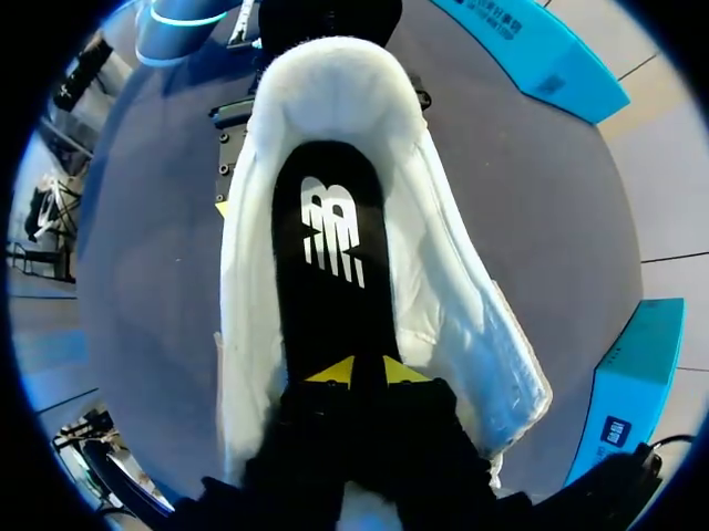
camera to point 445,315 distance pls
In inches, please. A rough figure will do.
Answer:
4
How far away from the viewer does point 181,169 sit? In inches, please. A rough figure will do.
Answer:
5
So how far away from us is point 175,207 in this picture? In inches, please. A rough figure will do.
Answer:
5
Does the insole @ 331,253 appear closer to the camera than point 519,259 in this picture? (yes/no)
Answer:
yes
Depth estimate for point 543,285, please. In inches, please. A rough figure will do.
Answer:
7
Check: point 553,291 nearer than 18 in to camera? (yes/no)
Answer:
yes
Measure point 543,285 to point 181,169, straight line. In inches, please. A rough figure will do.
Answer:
14
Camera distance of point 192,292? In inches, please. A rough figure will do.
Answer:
5
